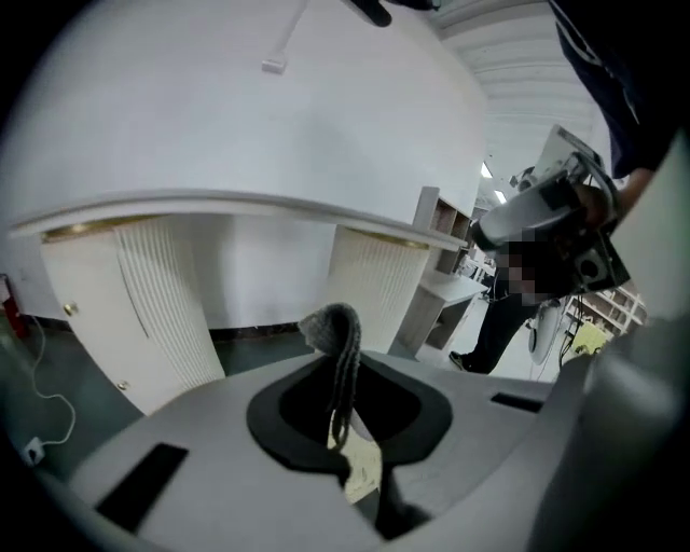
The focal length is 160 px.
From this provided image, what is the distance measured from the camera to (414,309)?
102.7 centimetres

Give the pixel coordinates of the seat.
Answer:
[363, 470]

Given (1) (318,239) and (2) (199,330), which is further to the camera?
(1) (318,239)

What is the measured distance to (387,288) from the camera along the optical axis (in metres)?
0.401

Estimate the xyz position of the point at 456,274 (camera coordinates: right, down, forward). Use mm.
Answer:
(1071, -1, 1375)

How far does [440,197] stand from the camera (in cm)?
87.4

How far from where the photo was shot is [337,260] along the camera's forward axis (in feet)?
1.404

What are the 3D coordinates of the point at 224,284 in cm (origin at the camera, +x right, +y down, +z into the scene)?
(-53.5, 4.3, 63.4)

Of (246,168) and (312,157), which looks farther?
(312,157)

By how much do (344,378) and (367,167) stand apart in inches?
34.40

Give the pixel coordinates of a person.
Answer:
(516, 313)

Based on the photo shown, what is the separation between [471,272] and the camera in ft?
9.618

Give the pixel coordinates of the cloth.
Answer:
(335, 321)

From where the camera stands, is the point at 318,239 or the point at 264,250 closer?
the point at 264,250

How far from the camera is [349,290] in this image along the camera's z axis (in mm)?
420

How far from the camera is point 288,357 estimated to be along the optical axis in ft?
2.542

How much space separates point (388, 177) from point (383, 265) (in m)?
0.679

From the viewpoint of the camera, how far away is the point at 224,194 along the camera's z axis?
147 millimetres

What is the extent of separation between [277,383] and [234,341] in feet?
3.088

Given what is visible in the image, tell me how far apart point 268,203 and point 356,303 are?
320 millimetres
